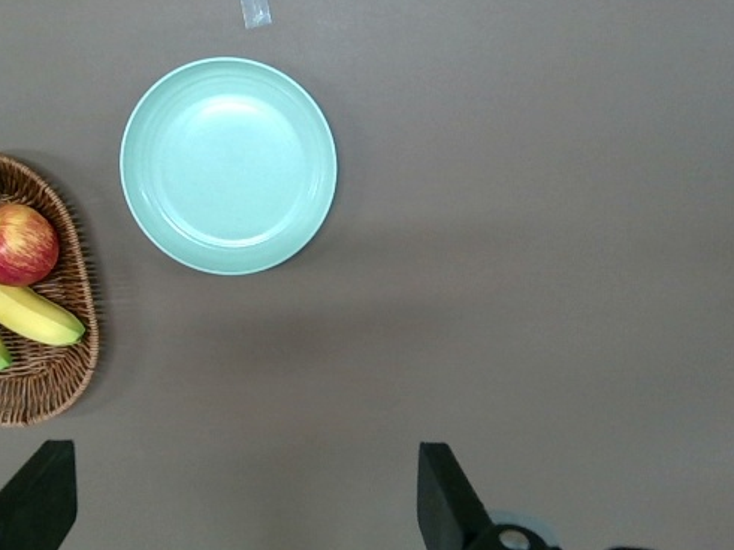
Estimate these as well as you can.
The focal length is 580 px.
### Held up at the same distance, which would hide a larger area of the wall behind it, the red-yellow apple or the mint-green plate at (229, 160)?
The mint-green plate.

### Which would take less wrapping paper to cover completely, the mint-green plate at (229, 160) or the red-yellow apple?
The red-yellow apple.

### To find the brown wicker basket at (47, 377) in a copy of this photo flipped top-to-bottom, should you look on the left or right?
Left.

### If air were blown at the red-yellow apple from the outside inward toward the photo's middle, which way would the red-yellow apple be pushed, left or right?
Right.

